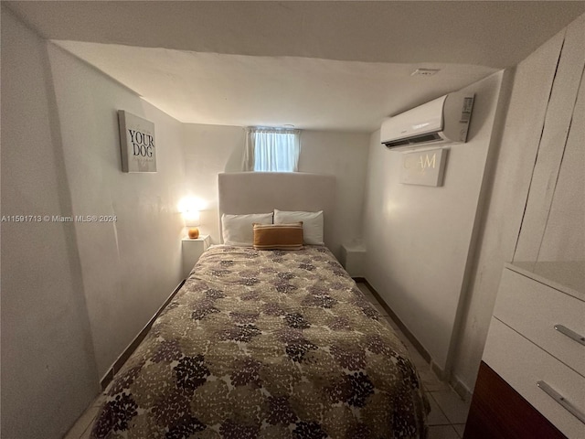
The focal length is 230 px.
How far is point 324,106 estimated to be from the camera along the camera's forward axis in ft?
6.60

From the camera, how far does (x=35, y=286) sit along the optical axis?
108 cm

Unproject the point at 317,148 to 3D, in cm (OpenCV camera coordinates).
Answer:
(34, -95, 312)

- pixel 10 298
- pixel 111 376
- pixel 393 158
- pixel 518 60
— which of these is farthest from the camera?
pixel 393 158

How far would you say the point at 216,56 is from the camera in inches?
47.3

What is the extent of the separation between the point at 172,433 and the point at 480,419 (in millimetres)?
1308

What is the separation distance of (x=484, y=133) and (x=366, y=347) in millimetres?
1404

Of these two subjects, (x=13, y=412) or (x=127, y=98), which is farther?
(x=127, y=98)

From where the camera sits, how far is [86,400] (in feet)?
4.63

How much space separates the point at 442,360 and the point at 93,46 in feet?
9.36

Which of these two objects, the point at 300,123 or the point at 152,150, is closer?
the point at 152,150

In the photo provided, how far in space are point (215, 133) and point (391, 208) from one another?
2.34 meters

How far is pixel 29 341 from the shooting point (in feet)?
3.48

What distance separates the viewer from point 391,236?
8.09 feet

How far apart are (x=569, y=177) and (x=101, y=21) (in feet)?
6.78

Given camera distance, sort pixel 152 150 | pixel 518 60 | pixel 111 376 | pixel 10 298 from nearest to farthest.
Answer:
pixel 10 298
pixel 518 60
pixel 111 376
pixel 152 150

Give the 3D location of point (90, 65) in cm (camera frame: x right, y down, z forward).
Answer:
(-120, -92, 139)

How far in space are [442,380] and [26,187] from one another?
8.80ft

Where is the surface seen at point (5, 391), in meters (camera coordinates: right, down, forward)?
(-1.19, 0.71, 0.96)

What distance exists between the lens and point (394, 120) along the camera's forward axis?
6.86ft

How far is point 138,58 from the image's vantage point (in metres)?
1.27

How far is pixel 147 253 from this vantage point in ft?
6.89
